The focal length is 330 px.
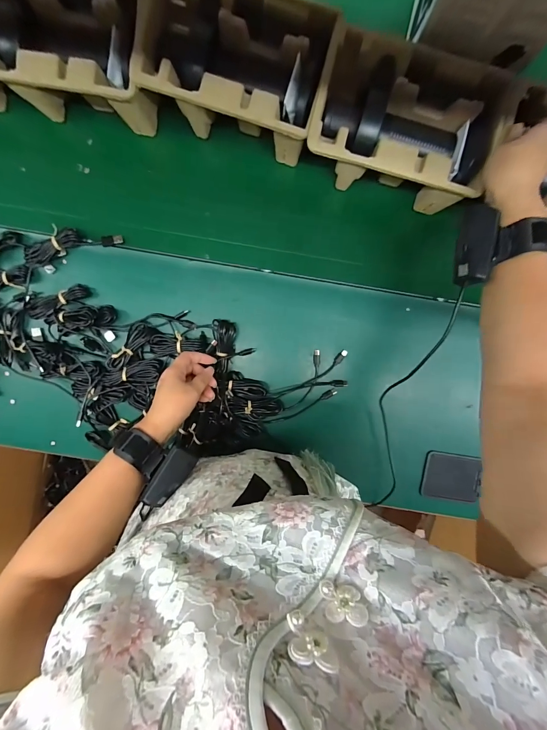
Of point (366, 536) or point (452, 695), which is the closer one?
point (452, 695)

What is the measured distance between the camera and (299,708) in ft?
0.439

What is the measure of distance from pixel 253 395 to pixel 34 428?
1.323 ft

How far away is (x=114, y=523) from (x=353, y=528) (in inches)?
10.36

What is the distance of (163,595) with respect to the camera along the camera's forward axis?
18.8 centimetres

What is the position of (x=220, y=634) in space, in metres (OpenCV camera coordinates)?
(-0.027, 0.135, 0.163)

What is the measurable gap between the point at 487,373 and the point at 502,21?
408 millimetres

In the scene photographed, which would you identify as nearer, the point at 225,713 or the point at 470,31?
the point at 225,713

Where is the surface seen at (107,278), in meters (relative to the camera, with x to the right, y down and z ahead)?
(-0.266, -0.139, 0.522)

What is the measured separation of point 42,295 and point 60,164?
0.202 m

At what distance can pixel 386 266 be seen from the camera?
622mm

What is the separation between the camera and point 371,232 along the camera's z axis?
58.8 centimetres

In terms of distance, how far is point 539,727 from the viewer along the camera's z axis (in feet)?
0.440

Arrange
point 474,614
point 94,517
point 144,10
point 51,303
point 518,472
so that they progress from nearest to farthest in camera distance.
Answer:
point 474,614 < point 518,472 < point 94,517 < point 144,10 < point 51,303

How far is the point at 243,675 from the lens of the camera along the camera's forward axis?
0.145 m

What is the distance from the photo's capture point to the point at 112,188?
510 mm

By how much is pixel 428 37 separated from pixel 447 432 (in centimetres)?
53.2

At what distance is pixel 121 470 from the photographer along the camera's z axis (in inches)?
13.96

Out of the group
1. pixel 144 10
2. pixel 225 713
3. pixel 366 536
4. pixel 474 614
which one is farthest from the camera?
pixel 144 10

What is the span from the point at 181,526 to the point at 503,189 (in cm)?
43.1

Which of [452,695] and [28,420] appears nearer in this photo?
[452,695]

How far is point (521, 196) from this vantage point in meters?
0.317

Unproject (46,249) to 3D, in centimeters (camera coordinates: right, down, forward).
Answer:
(-33.9, -17.2, 48.5)
